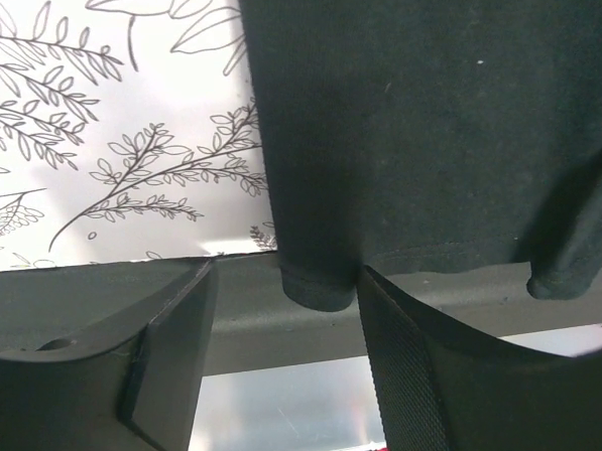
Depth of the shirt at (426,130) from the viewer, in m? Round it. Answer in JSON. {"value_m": 0.11}
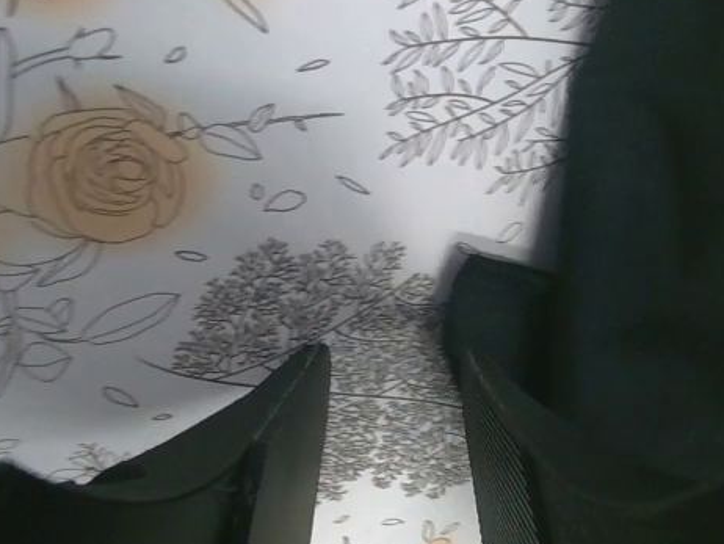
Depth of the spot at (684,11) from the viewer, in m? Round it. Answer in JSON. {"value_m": 0.13}
